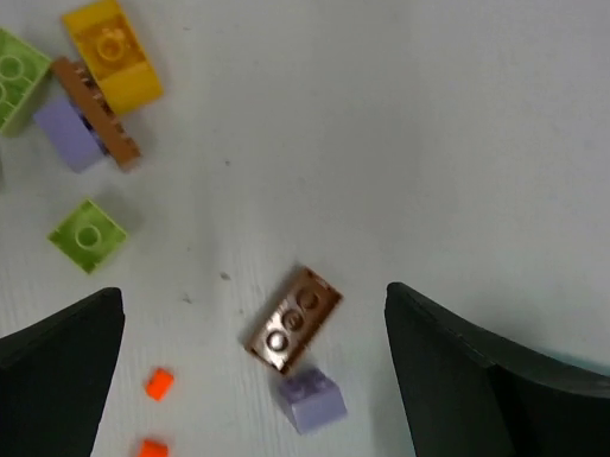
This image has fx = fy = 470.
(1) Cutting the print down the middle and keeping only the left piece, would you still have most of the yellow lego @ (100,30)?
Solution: Yes.
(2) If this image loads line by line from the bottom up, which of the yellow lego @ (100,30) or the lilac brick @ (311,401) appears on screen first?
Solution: The lilac brick.
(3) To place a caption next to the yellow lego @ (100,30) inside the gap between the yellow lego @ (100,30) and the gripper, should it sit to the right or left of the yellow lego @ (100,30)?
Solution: Right.
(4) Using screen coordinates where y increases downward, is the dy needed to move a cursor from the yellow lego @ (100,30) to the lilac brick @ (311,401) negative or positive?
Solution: Positive.
